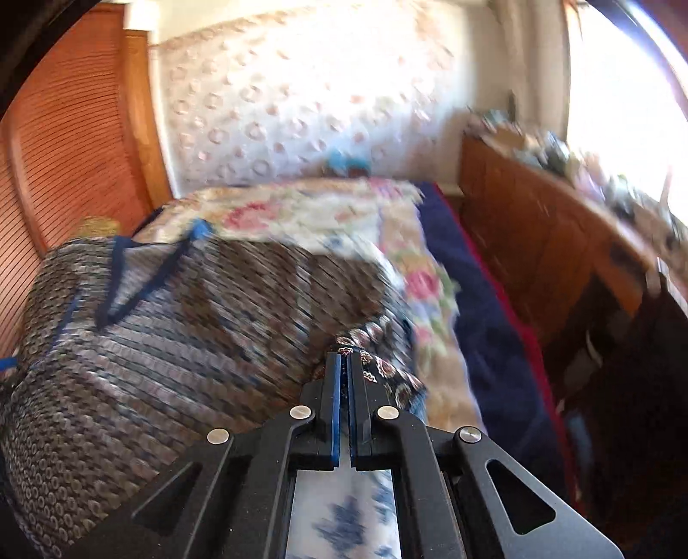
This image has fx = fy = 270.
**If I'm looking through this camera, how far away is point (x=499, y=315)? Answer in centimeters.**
58.9 cm.

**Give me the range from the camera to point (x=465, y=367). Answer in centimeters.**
50.8 cm.

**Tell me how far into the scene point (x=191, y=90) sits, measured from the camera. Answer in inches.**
57.3 in.

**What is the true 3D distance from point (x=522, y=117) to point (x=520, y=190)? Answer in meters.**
0.688 m.

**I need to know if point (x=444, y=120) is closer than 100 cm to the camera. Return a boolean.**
False

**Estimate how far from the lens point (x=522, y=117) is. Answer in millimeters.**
1218 mm.

